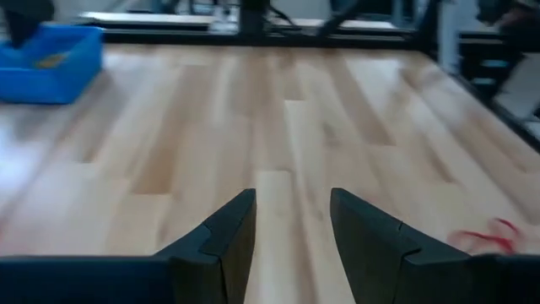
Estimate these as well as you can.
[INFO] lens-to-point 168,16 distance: 62 centimetres.
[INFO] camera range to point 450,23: 51 centimetres.
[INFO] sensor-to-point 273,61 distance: 50 centimetres.
